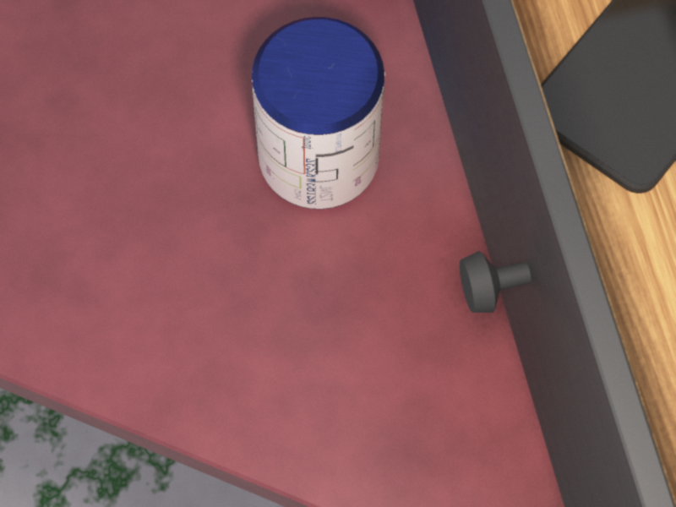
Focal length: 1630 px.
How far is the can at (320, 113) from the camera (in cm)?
91.1
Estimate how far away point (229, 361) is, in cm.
95.7
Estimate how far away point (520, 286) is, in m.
0.745
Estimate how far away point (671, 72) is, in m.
0.833
